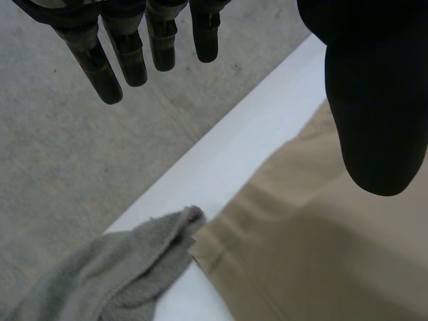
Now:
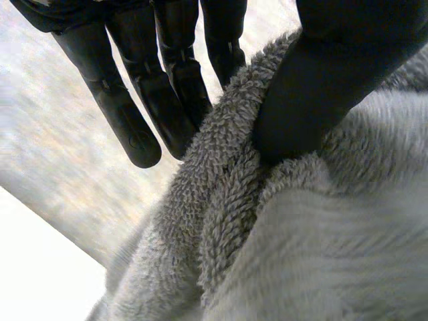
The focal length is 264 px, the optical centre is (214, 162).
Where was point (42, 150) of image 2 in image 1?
out of view
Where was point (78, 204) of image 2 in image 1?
out of view
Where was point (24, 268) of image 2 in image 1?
out of view
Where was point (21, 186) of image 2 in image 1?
out of view
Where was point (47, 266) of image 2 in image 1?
out of view
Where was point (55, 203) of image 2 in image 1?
out of view
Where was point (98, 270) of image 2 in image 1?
out of view
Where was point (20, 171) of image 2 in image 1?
out of view
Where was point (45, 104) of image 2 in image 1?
out of view
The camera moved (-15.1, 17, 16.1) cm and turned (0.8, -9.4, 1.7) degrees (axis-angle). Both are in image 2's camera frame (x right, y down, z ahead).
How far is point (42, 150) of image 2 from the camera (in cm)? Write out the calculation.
Match in image 1: out of view, so can't triangulate
Depth by eye ≈ 40.5 cm
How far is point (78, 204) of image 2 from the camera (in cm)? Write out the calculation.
Match in image 1: out of view, so can't triangulate
Depth by eye ≈ 42.6 cm
